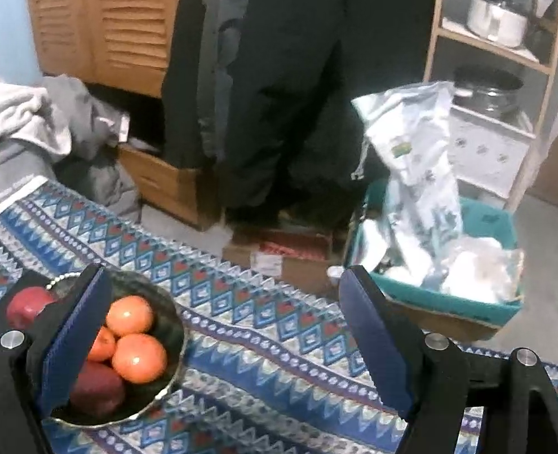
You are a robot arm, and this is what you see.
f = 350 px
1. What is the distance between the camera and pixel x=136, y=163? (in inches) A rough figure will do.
Roughly 40 inches
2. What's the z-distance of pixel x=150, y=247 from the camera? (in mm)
Roughly 532 millimetres
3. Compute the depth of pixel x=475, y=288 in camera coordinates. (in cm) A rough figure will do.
Roughly 56 centimetres
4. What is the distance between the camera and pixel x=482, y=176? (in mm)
Roughly 694 millimetres
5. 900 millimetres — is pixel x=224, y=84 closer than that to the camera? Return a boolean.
True
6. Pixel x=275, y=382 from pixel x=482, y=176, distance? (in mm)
Roughly 626 millimetres
